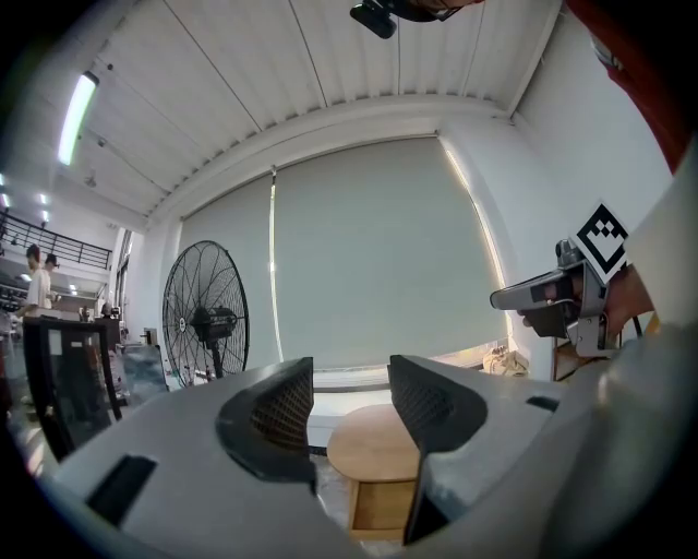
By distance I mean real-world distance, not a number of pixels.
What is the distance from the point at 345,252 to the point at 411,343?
80.4 cm

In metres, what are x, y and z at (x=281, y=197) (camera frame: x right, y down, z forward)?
(-0.661, -0.787, 1.422)

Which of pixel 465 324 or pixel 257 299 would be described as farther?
pixel 257 299

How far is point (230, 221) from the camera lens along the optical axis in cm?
150.5

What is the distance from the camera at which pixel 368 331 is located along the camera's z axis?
111.0cm

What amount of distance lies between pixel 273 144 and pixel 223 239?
1118 millimetres

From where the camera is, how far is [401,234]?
117.5cm

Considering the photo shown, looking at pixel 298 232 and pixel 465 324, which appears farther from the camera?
pixel 298 232

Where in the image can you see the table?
(371, 436)

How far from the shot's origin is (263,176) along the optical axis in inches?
59.98

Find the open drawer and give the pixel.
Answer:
(384, 506)

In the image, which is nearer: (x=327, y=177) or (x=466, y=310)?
(x=466, y=310)

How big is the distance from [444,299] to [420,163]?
3.945 feet

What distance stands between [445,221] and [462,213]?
0.594 ft

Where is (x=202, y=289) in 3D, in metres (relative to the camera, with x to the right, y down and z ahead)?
(-0.720, 0.052, 0.642)

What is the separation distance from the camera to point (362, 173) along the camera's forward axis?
1316 mm

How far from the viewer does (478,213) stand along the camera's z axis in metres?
1.099

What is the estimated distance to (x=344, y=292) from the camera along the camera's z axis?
3.872 feet

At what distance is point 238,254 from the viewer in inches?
55.37
